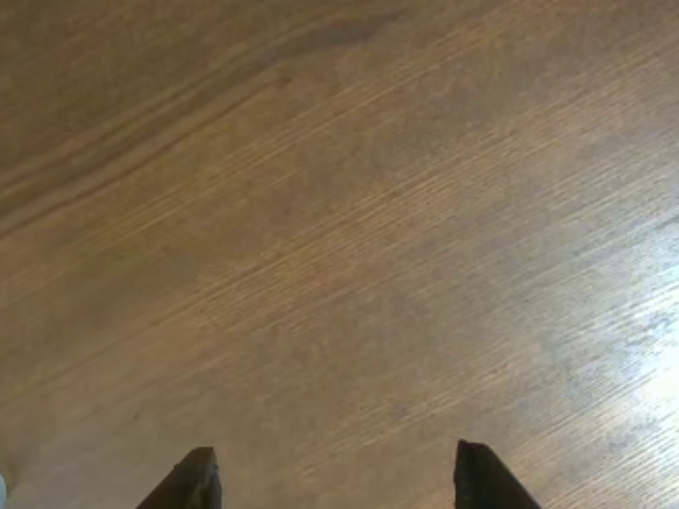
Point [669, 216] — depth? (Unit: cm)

roughly 33.5cm

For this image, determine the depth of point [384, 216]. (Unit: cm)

roughly 33.2cm

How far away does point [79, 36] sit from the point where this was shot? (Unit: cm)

roughly 31.5cm

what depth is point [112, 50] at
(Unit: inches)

roughly 12.4in

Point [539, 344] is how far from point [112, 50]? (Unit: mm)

roughly 256mm

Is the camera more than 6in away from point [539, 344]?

yes

